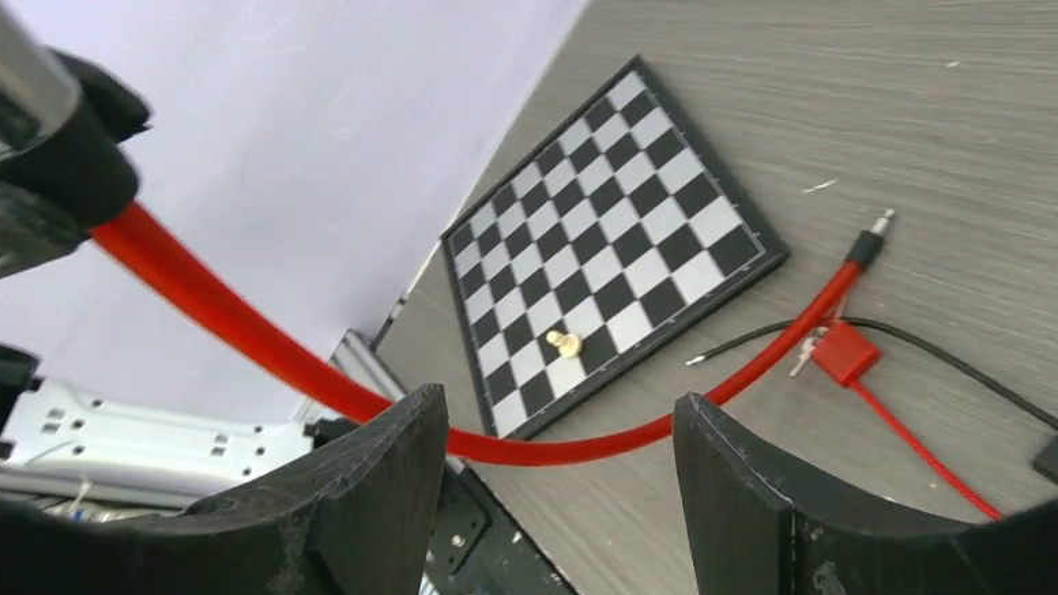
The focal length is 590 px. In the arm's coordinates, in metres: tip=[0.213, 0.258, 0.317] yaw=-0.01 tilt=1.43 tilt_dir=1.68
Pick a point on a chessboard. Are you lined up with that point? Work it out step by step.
Chessboard: at (617, 237)
Spot straight below the gripper: (864, 547)
Gap right in the picture ≈ -0.145 m
Gap up in the picture ≈ 0.281 m
Picture right, in the arm's axes = (cos(yaw), sin(yaw)) = (cos(-0.01), sin(-0.01)) = (1.000, -0.010)
Picture up, in the arm's axes = (-sin(yaw), cos(yaw)) = (0.010, 1.000)
Move = gap right * picture right + gap up * picture up = -0.145 * (1.000, -0.010) + 0.281 * (0.010, 1.000) = (-0.142, 0.282) m
New position = tip + move = (0.213, 0.258) + (-0.142, 0.282) = (0.071, 0.540) m
Length of the move = sqrt((-0.142)^2 + 0.282^2) = 0.316 m
Lined up (within 0.02 m)? 0.316 >= 0.02, so no
